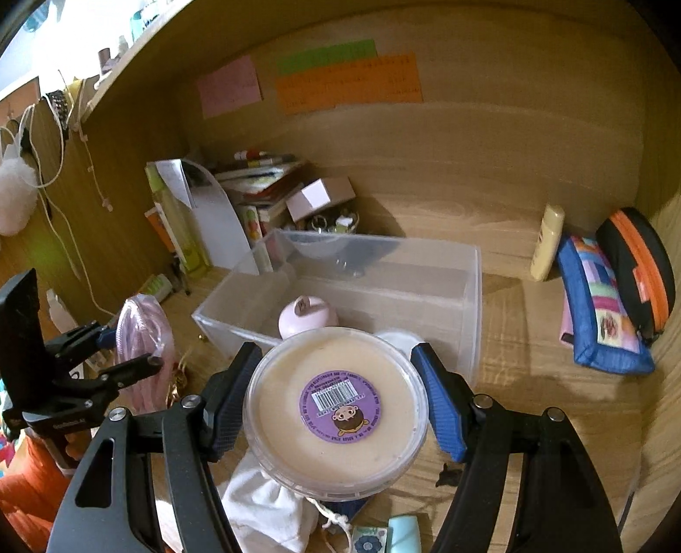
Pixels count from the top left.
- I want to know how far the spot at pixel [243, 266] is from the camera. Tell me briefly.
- It's about 11.8 inches away.
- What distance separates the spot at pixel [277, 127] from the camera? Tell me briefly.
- That's 14.5 inches.
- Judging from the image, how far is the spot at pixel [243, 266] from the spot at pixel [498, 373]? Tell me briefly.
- Somewhere around 11.7 inches.
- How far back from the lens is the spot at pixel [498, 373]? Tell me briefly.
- The camera is 8.5 inches from the spot at pixel [498, 373].
